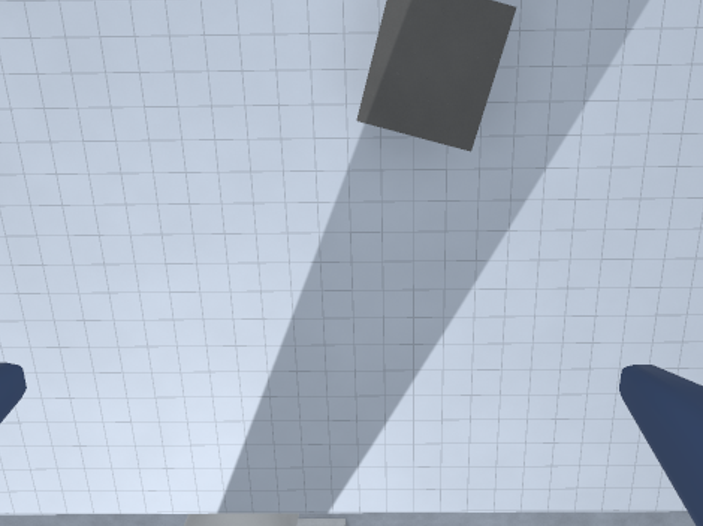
[INFO] depth of the block located at <434, 62>: 263mm
[INFO] depth of the surface at <160, 221>: 344mm
[INFO] depth of the surface at <280, 274>: 352mm
[INFO] depth of the surface at <486, 523>: 1594mm
[INFO] depth of the surface at <398, 498>: 405mm
[INFO] depth of the surface at <447, 365>: 368mm
[INFO] the surface at <121, 320> z distance from camera: 368mm
